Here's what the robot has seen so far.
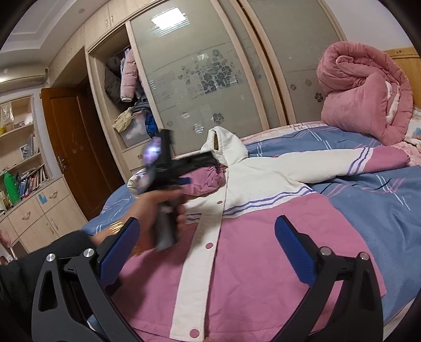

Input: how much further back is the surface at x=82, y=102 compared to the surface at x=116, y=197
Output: About 92.8 centimetres.
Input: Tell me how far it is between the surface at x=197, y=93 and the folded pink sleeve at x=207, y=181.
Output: About 85.1 centimetres.
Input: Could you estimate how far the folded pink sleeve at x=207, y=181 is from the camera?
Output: About 48.7 centimetres.
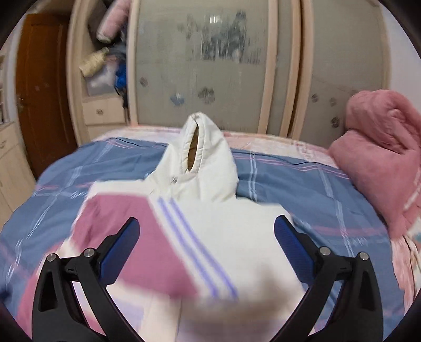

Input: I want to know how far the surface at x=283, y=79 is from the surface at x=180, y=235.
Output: About 89.0 centimetres.
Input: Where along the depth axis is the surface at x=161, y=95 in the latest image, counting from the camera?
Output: About 81.2 centimetres.
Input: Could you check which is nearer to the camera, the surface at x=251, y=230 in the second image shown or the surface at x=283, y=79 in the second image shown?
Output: The surface at x=251, y=230 in the second image shown.
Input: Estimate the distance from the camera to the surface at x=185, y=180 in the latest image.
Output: About 38.5 centimetres.
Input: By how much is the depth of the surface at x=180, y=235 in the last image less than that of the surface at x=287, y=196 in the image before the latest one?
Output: 10.2 centimetres.
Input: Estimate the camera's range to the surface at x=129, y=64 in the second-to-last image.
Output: About 107.3 centimetres.
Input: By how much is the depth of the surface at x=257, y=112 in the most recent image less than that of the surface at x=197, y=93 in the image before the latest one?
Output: 26.4 centimetres.
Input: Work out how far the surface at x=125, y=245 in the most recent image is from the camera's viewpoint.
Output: About 8.4 centimetres.
